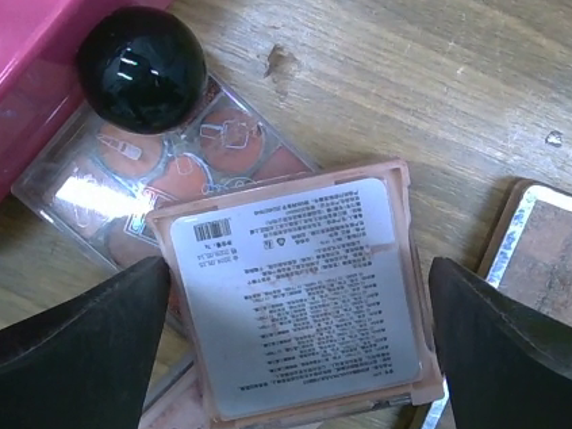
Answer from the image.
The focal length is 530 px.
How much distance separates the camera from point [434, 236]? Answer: 16.3 cm
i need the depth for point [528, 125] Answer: 15.6 cm
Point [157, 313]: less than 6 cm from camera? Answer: No
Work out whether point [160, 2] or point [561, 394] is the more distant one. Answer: Point [160, 2]
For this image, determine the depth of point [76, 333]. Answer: 9.9 cm
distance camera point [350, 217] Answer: 14.1 cm
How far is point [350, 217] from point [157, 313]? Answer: 5.8 cm
